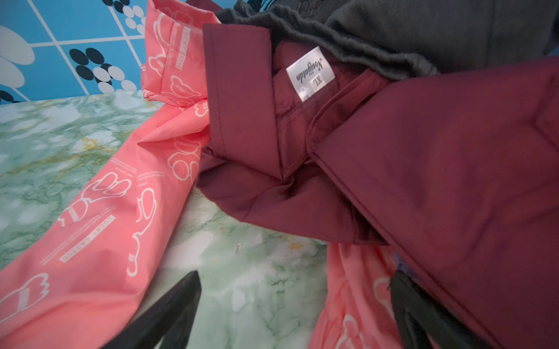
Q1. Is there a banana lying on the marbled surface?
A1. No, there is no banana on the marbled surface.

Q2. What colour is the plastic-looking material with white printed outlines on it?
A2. Coral pink

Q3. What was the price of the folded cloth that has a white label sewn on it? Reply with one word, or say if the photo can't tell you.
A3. Unknown

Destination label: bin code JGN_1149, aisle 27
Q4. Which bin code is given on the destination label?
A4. The bin code is JGN_1149.

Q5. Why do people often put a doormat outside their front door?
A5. It lets people wipe dirt and moisture off their shoes before going inside.

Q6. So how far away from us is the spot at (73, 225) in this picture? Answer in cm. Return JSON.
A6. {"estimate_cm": 17.5}

